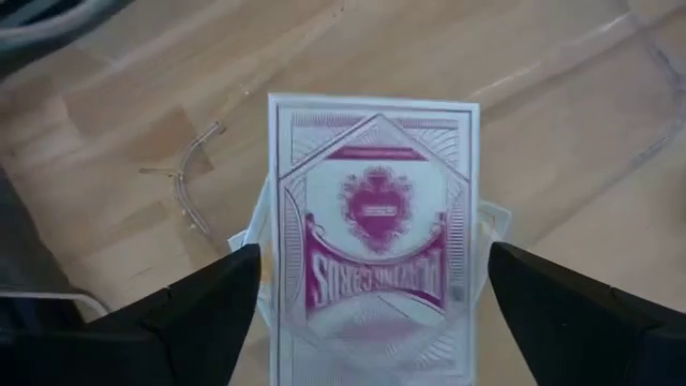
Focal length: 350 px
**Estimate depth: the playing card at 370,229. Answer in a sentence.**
The playing card at 370,229 has a depth from the camera of 109 mm.

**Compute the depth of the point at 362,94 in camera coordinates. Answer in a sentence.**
From where the picture was taken, the point at 362,94 is about 170 mm away.

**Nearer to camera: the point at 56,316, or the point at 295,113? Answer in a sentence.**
Between the point at 56,316 and the point at 295,113, the one closer to the camera is the point at 295,113.

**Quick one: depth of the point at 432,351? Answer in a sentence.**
Seen from the camera, the point at 432,351 lies at a depth of 110 mm.

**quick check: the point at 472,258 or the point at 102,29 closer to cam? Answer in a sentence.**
Measured from the camera, the closer of the point at 472,258 and the point at 102,29 is the point at 472,258.

